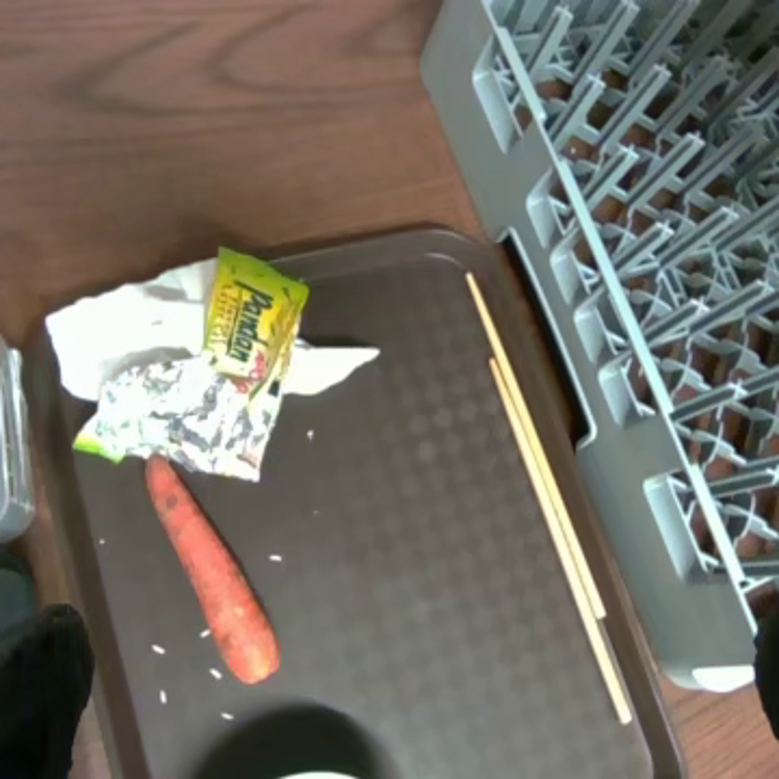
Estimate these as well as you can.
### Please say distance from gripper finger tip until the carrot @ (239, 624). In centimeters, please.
The Euclidean distance from the gripper fingertips to the carrot @ (239, 624) is 29.9 centimeters.

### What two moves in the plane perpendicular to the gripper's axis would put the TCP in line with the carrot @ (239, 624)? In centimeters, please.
To center the carrot @ (239, 624) on the tool axis, the gripper moves 9.6 centimeters to the left and 19.7 centimeters down.

